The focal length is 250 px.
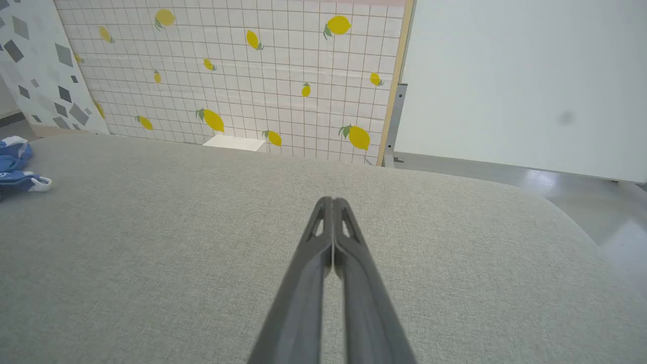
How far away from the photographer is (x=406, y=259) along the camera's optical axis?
10.65 inches

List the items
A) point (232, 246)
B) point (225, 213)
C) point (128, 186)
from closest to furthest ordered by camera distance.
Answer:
point (232, 246) → point (225, 213) → point (128, 186)

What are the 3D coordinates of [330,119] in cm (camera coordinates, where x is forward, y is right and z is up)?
(90.4, 2.5, 22.2)

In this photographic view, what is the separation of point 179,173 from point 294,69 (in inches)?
23.11

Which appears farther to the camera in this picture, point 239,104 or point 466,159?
point 466,159

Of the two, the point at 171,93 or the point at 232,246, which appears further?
the point at 171,93

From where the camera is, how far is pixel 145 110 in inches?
40.53

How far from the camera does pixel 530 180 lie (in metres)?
1.07

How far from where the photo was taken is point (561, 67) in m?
0.83

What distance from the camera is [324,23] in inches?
29.31

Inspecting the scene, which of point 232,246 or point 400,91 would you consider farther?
point 400,91

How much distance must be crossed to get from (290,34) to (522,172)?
1.09 meters

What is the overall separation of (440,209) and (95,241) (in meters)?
0.43

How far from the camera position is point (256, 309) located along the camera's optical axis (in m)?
0.22

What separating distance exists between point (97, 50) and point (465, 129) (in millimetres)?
1476

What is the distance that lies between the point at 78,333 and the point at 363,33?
33.46 inches

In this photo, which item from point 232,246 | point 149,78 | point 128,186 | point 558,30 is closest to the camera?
point 232,246

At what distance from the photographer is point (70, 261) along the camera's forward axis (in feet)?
0.81

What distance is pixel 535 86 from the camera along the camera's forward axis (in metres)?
0.88

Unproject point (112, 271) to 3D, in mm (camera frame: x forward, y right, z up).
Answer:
(241, -210, -91)

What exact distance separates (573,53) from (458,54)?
1.227 ft

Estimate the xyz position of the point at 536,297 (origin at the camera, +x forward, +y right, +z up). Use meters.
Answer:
(0.245, 0.215, -0.119)

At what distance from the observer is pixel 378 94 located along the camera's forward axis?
0.83 metres
